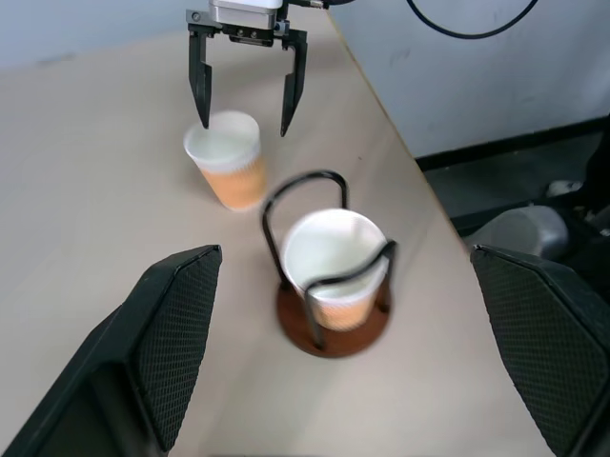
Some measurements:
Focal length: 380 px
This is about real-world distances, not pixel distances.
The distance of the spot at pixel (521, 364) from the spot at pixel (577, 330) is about 20 millimeters.
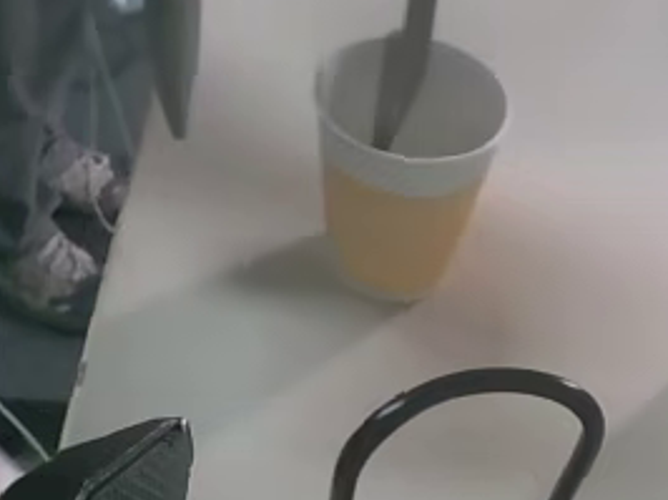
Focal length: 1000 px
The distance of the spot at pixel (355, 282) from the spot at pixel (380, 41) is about 95 millimeters.
